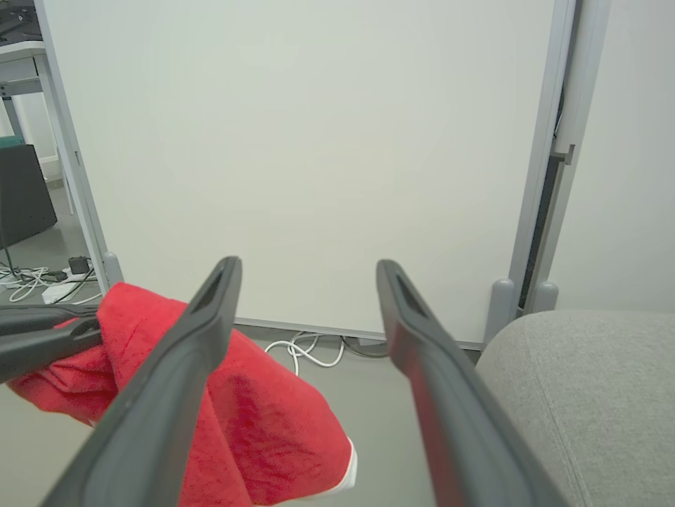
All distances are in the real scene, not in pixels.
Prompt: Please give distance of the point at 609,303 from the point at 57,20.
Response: 125.9 cm

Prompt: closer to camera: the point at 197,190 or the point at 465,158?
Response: the point at 465,158

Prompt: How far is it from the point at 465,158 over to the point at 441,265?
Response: 21.5 cm

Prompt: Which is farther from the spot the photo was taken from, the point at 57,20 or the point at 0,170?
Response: the point at 0,170

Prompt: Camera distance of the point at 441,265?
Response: 72.3 cm

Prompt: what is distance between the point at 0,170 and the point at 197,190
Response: 158.5 cm

